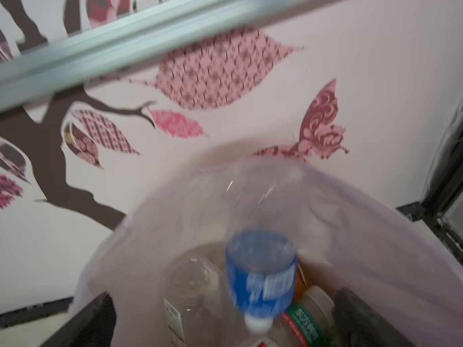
How far forward is the green label at <304, 324>, measured from the fingertips along where the gripper points, in inches?
=> 3.8
pointing at the green label at <304, 324>: required horizontal and vertical move
Give it in inches. Count left and down as positive.
=> [-3.5, 6.5]
